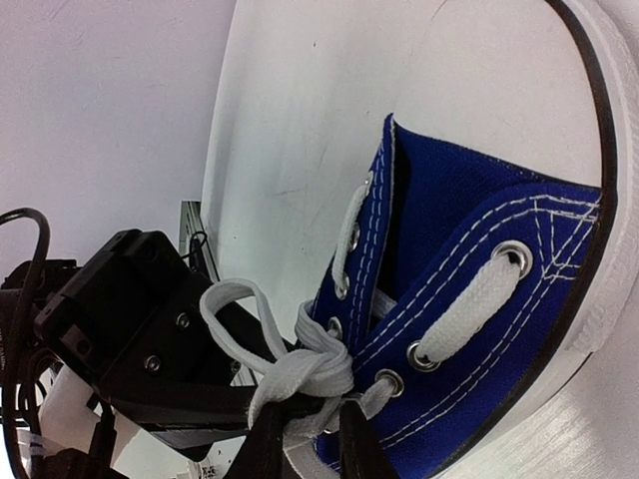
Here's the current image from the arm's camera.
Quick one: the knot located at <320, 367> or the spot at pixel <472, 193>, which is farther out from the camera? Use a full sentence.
Of the spot at pixel <472, 193> and the knot located at <320, 367>, the one farther from the camera is the knot located at <320, 367>.
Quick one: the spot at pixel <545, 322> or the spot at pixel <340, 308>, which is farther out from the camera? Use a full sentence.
Of the spot at pixel <340, 308> and the spot at pixel <545, 322>, the one farther from the camera is the spot at pixel <340, 308>.
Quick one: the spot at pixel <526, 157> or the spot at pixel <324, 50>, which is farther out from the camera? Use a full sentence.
Of the spot at pixel <324, 50> and the spot at pixel <526, 157>, the one farther from the camera is the spot at pixel <324, 50>.
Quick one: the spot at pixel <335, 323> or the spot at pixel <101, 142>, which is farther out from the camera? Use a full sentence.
Of the spot at pixel <101, 142> and the spot at pixel <335, 323>, the one farther from the camera is the spot at pixel <101, 142>.
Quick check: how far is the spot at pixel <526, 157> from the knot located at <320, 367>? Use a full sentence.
The estimated distance from the knot located at <320, 367> to the spot at pixel <526, 157> is 7.7cm.
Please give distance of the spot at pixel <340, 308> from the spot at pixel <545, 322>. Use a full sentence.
The distance from the spot at pixel <340, 308> to the spot at pixel <545, 322> is 6.2cm.
